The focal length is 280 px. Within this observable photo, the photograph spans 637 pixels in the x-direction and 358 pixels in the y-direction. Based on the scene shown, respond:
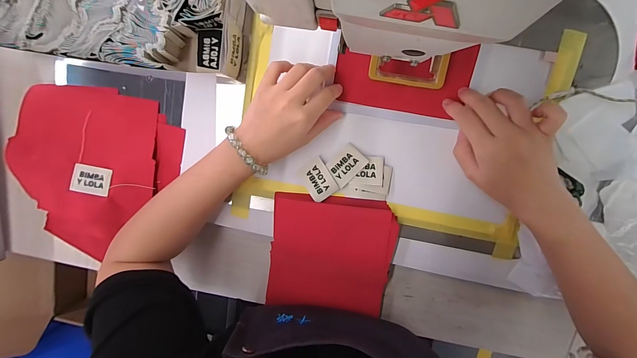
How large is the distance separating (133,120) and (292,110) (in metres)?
0.225

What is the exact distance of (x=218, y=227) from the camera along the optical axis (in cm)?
38.7

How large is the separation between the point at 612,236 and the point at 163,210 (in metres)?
0.502

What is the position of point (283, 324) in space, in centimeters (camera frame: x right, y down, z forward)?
(-3.9, 16.1, 31.2)

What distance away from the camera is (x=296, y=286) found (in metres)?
0.393

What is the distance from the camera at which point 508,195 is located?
286 millimetres

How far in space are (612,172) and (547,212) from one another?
0.123 metres

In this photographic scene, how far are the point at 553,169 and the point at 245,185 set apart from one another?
1.105 ft

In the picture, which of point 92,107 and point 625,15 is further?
point 92,107

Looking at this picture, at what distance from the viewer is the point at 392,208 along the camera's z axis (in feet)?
1.155

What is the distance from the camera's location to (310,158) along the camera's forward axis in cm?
34.7

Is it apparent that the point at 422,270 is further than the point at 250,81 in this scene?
Yes

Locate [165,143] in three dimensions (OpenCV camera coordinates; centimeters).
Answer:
(-19.7, -4.5, 36.2)

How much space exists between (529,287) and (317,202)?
0.935ft

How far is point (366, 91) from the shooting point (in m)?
0.329

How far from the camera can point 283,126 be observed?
285 millimetres

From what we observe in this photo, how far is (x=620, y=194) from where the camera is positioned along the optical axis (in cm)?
31.3

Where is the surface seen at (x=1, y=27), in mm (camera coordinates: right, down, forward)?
(-362, -173, 323)

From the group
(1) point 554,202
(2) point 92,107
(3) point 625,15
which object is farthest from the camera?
(2) point 92,107

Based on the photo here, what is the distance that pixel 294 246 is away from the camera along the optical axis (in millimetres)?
370

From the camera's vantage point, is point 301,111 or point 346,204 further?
point 346,204

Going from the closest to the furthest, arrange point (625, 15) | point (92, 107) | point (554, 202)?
point (554, 202) < point (625, 15) < point (92, 107)

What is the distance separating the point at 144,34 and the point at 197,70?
0.062 m
